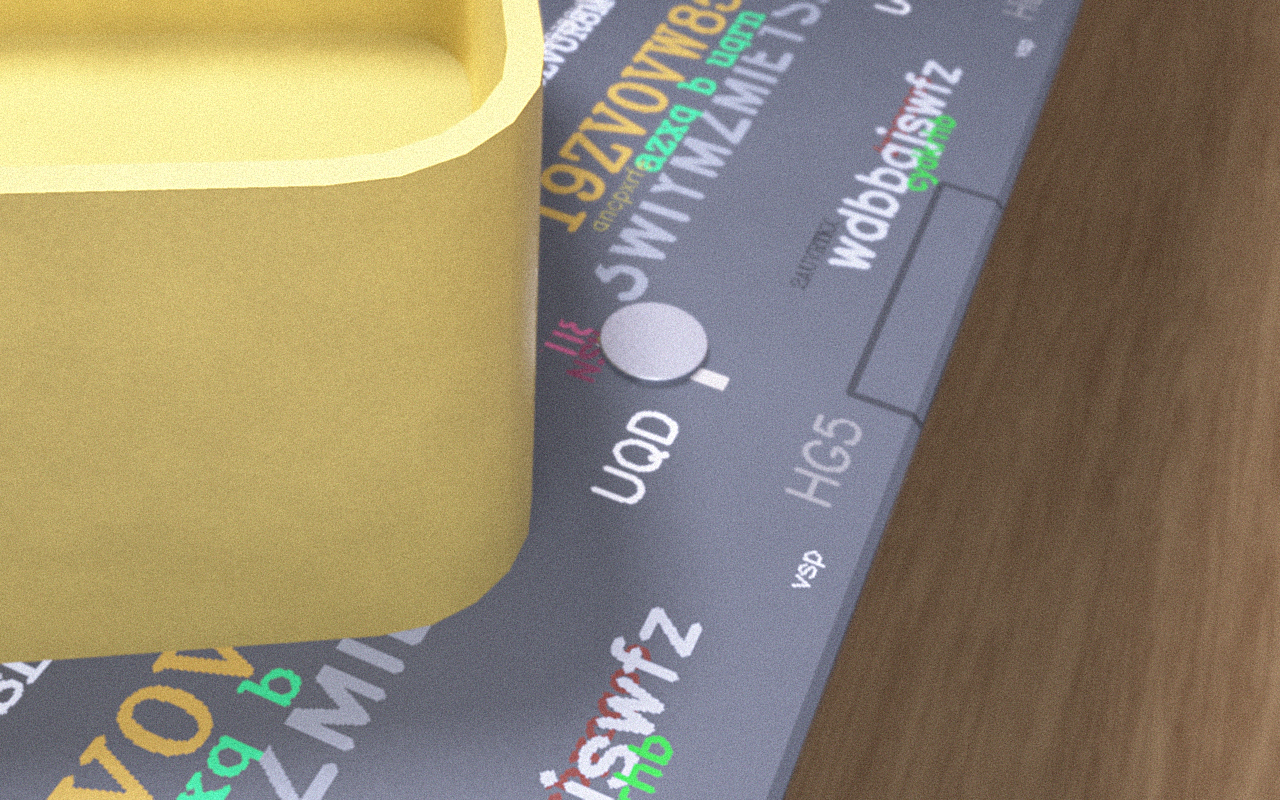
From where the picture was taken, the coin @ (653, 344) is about 9.5 in away.
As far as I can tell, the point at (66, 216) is 5.3 in from the camera.
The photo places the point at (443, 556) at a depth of 7.5 in.
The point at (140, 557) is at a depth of 7.0 in.
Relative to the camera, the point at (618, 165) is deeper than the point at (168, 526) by 4.2 in.
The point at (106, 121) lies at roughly 10.6 in from the camera.
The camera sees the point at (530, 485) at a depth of 8.2 in.
